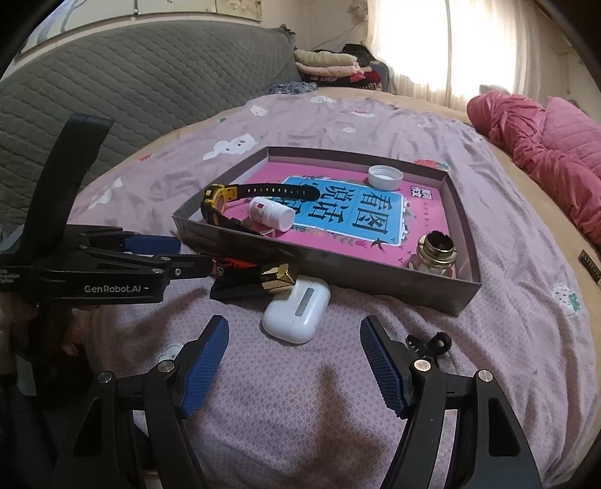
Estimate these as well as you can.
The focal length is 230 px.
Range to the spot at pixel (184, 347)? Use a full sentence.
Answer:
The camera sees the spot at pixel (184, 347) at a depth of 8.4 cm.
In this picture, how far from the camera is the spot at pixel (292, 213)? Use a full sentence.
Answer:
The spot at pixel (292, 213) is at a depth of 23.4 cm.
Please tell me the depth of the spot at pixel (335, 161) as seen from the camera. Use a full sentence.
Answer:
Relative to the camera, the spot at pixel (335, 161) sits at a depth of 34.6 cm.
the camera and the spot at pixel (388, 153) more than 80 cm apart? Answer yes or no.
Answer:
No.
